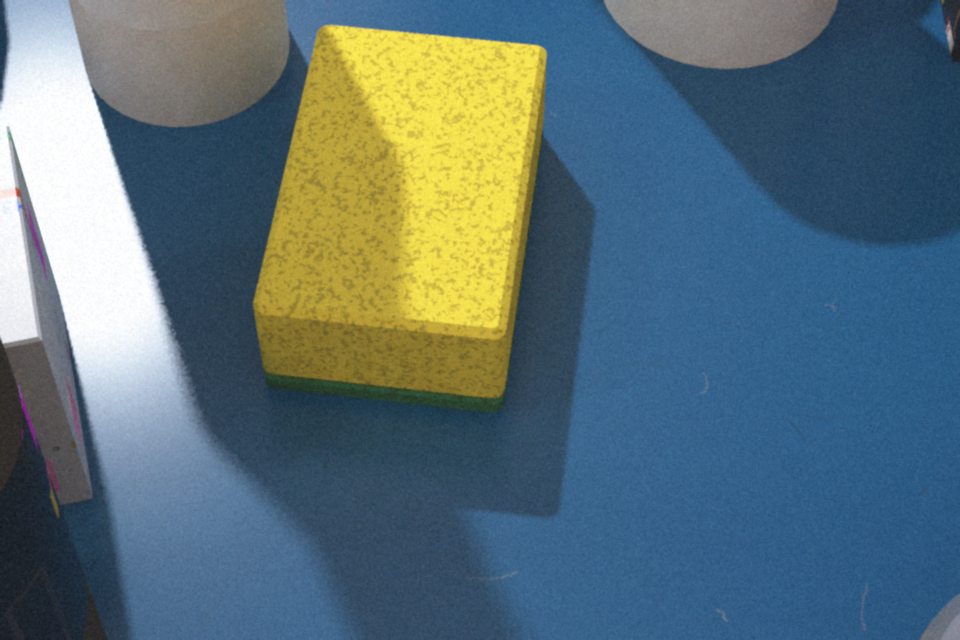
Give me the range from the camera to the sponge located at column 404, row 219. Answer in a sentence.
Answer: The depth of the sponge located at column 404, row 219 is 49.9 cm.
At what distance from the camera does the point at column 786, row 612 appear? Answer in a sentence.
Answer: The depth of the point at column 786, row 612 is 47.8 cm.
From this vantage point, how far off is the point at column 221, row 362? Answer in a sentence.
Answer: The camera's distance to the point at column 221, row 362 comes out to 51.8 cm.
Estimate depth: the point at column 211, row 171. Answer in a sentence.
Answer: The depth of the point at column 211, row 171 is 55.4 cm.
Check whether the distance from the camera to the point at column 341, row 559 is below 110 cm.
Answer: Yes.
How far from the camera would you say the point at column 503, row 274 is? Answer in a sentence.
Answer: The point at column 503, row 274 has a depth from the camera of 48.9 cm.
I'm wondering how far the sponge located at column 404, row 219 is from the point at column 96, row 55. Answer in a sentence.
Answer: From the point at column 96, row 55 to the sponge located at column 404, row 219 it is 11.3 cm.
